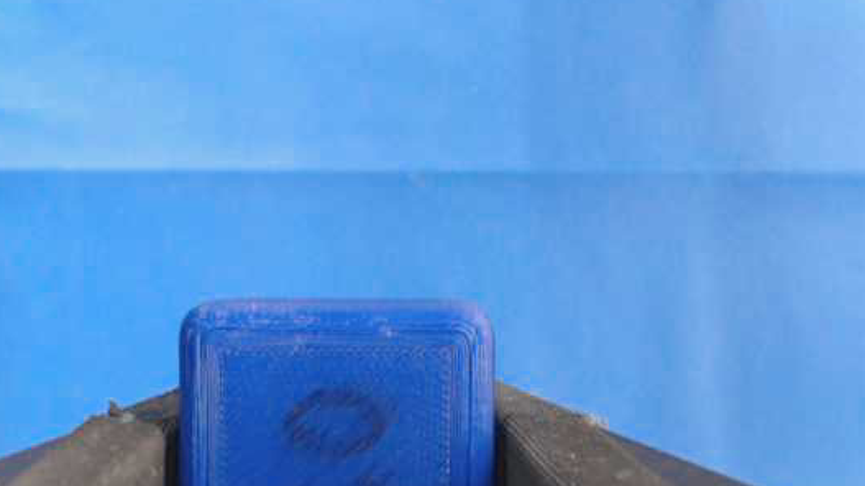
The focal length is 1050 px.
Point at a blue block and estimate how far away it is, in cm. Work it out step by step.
Pixel: (338, 460)
Edges: (179, 460), (492, 463)
Size in the image = sqrt((492 - 179)**2 + (463 - 460)**2) = 313 px
Actual size ~ 3.8 cm
Distance from the camera = focal length * actual size / size in the image = 1050 * 3.8 / 313 = 12.7 cm
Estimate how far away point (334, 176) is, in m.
0.310
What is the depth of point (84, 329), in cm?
30.9
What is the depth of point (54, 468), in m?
0.114
